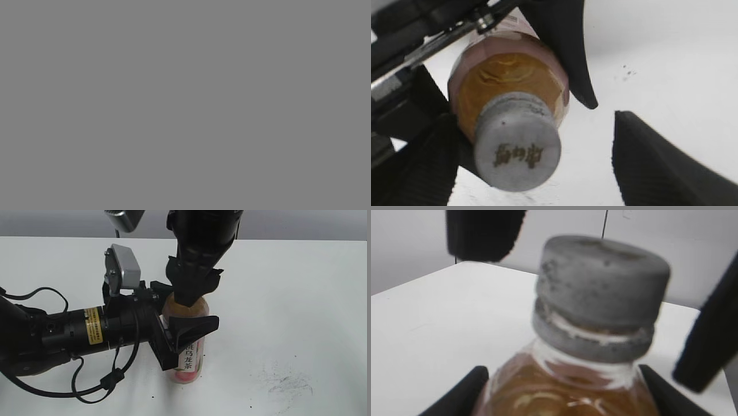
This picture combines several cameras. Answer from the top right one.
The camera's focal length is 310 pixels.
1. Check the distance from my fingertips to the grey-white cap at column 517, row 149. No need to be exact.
That's about 2 cm.
